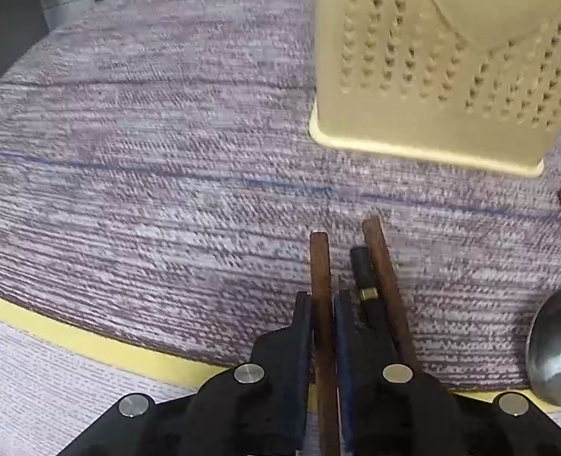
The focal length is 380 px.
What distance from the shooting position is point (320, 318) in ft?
0.414

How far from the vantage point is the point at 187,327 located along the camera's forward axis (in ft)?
0.460

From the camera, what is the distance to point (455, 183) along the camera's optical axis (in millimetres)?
170

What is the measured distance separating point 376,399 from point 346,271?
0.079m

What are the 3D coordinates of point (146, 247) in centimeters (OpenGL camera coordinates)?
(-6.0, -0.9, -16.1)

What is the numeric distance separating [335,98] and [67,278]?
0.493ft

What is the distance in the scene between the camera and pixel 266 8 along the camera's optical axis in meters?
0.278

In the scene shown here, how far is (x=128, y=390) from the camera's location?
12.7 centimetres

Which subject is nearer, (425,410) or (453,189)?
(425,410)

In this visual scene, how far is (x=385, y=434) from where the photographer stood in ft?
0.212

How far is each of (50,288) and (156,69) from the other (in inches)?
6.43

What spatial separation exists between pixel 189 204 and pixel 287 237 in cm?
5.0

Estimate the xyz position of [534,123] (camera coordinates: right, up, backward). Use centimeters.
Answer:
(12.1, 5.0, -14.4)

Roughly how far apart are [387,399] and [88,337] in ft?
0.404

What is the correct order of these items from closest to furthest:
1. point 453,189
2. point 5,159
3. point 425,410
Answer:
1. point 425,410
2. point 453,189
3. point 5,159

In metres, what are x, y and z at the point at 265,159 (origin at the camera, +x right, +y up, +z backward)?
(-0.008, 0.034, -0.184)

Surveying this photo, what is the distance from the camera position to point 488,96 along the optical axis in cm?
14.1

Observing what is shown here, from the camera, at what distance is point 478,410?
66 mm

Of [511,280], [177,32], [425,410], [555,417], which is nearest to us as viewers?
[425,410]

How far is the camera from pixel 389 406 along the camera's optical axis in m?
0.072

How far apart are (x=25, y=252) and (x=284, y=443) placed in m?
0.166

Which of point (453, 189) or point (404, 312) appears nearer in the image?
point (404, 312)
